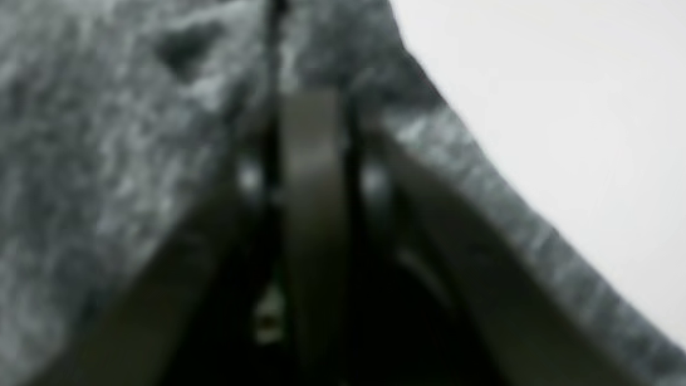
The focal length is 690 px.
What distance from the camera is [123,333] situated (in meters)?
0.07

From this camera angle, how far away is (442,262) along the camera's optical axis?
8.2 centimetres

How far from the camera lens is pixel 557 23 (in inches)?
5.02

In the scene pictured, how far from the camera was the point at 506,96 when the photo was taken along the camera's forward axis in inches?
4.86

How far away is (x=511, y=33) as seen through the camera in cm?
12.6

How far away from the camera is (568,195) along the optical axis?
121 mm

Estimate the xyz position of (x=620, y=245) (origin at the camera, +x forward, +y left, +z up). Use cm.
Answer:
(12.1, -4.9, -0.9)

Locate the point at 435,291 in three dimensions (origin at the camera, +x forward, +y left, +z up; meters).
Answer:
(0.082, -0.011, -0.012)

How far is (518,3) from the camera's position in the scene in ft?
0.42

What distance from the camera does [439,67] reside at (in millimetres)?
123

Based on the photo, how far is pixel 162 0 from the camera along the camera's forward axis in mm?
119
